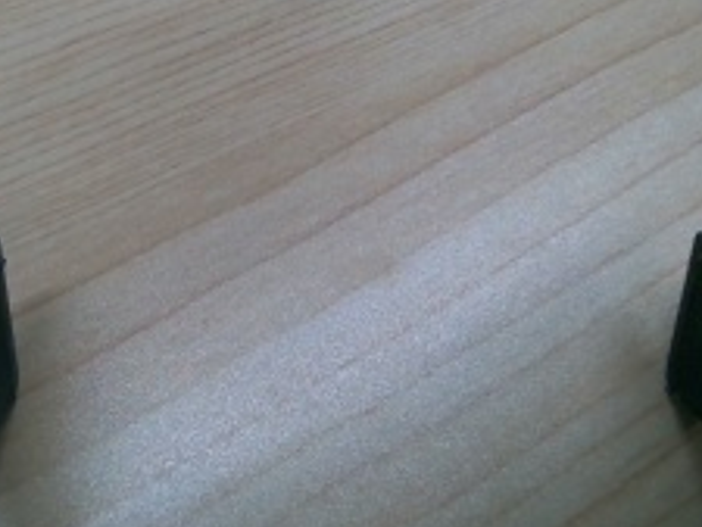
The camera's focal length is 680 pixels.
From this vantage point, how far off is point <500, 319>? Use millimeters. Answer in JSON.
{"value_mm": 111}
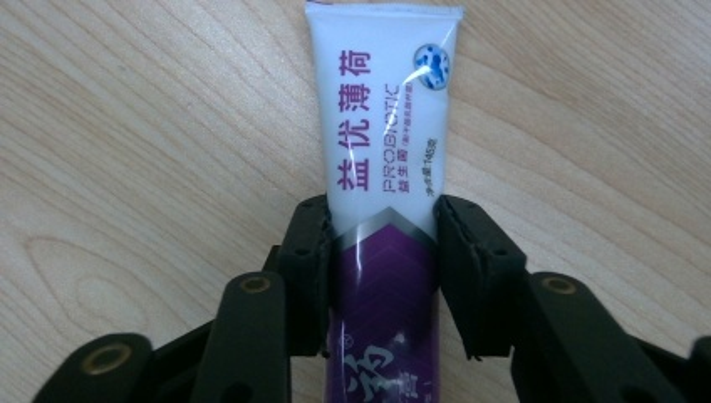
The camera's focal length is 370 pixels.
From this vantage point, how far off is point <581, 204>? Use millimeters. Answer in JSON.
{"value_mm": 114}
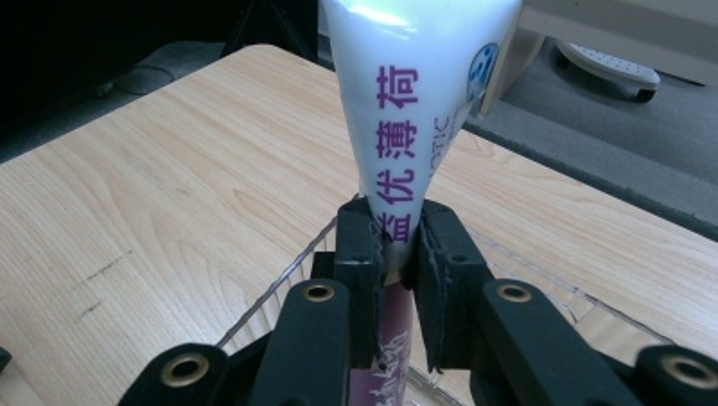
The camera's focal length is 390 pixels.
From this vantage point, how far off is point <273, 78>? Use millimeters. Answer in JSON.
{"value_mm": 402}
